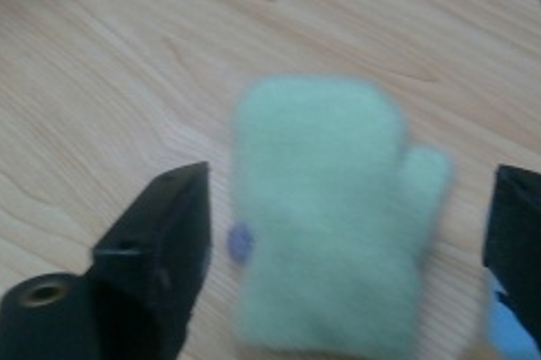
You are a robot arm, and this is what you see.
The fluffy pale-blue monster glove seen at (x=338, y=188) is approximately seven centimetres in width.
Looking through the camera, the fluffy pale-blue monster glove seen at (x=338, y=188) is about seventeen centimetres away.
